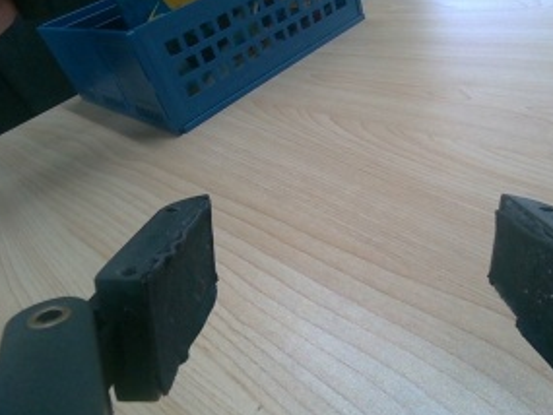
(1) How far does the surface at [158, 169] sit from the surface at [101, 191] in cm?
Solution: 4 cm.
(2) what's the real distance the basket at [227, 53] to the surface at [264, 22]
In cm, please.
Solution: 5 cm.
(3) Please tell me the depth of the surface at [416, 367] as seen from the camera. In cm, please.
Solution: 15 cm.
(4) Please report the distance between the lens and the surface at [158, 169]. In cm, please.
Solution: 33 cm.
